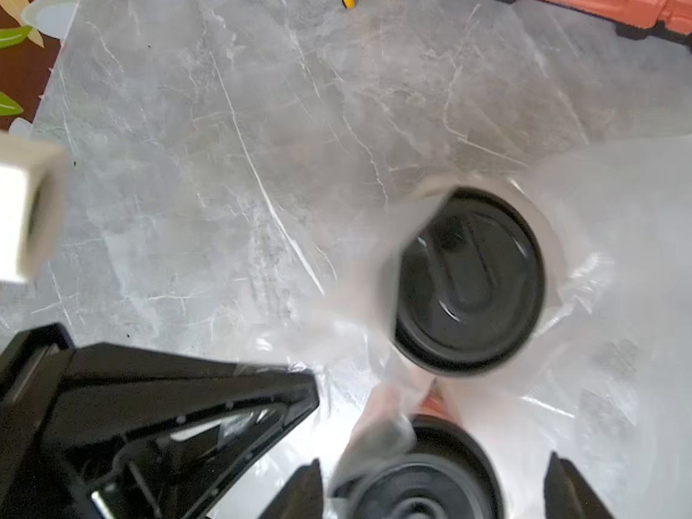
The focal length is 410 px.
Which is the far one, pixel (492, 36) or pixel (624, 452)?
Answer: pixel (492, 36)
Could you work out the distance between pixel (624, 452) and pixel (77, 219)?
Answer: 60.2 cm
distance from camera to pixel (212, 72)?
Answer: 47.7 cm
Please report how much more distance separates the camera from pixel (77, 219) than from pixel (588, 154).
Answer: 19.8 cm
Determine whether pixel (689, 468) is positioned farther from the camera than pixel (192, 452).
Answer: yes
